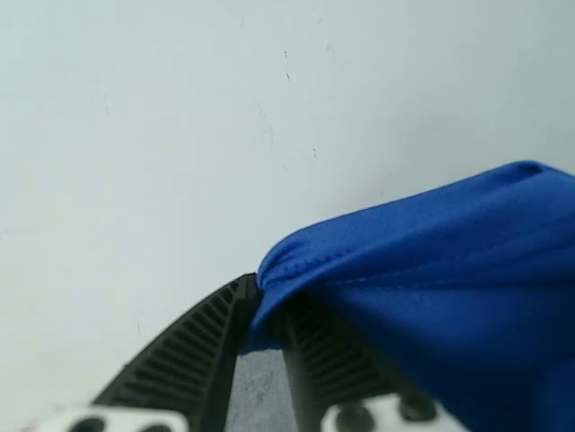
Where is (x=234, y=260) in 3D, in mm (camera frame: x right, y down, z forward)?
(-40, 34, 315)

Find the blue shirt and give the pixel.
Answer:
[448, 278]

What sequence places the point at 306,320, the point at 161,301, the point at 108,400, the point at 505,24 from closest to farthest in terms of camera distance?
the point at 108,400 → the point at 306,320 → the point at 505,24 → the point at 161,301

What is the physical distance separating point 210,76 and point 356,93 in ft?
0.30

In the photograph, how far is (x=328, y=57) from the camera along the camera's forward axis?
0.809 feet

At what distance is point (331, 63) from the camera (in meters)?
0.25

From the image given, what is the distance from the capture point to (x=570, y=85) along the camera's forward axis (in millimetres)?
270

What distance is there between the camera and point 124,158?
268 mm

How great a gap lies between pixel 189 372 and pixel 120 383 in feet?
0.05

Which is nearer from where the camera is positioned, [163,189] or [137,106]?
[137,106]

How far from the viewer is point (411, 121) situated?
0.893 feet

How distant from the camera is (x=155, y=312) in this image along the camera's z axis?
33.0 cm

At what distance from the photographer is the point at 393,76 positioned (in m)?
0.26

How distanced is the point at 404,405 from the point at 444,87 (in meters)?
0.24

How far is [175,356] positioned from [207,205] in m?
0.20

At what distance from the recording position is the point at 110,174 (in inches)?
10.71

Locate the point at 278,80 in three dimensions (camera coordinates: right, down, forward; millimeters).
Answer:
(-5, -85, 252)

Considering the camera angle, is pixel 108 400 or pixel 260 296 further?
pixel 260 296
